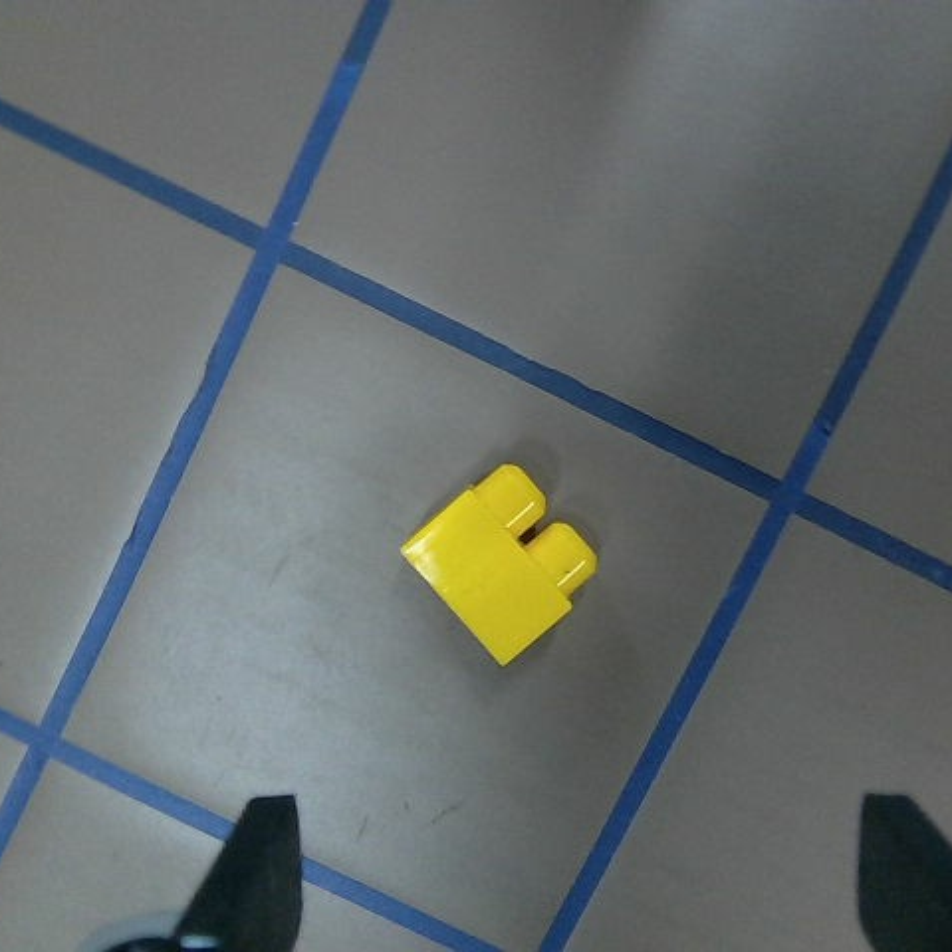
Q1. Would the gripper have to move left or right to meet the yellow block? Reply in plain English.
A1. The yellow block is positioned to the gripper's left.

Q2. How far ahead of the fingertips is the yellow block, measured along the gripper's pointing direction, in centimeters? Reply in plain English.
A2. Projected onto the approach axis, the distance from the fingertips to the yellow block comes to 20.4 cm.

